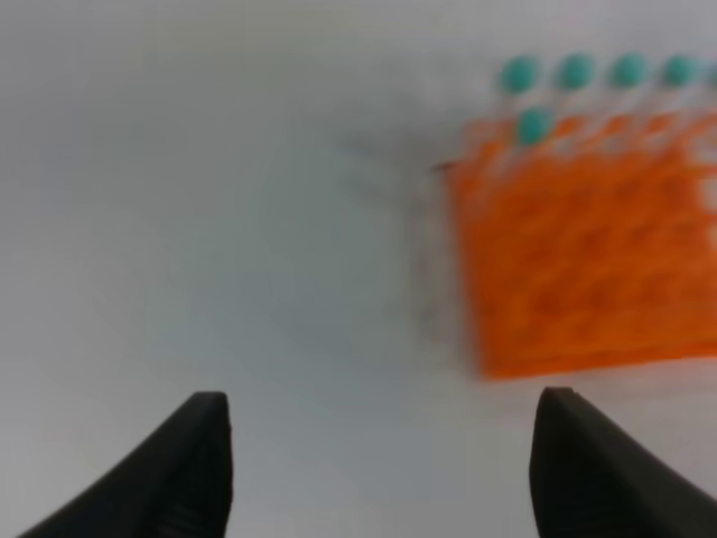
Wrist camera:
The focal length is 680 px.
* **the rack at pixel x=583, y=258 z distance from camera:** 18.8 in
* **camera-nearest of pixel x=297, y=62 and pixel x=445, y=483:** pixel x=445, y=483
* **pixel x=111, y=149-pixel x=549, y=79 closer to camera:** pixel x=111, y=149
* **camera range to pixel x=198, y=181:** 19.3 in
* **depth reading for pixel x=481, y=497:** 16.8 in
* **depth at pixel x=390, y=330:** 18.3 in
